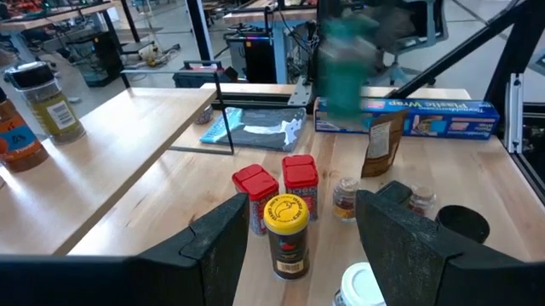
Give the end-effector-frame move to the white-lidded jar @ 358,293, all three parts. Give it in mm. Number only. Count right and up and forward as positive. [+59, -127, +75]
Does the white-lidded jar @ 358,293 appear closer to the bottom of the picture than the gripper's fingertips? yes
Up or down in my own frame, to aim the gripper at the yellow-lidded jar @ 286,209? down
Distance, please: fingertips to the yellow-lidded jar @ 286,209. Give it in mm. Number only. 197
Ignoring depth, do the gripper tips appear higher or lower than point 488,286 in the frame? higher
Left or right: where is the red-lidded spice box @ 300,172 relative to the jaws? right
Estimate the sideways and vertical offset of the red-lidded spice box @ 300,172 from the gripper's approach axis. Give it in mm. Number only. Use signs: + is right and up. [+25, -101]
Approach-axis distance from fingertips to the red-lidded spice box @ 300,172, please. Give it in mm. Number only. 262
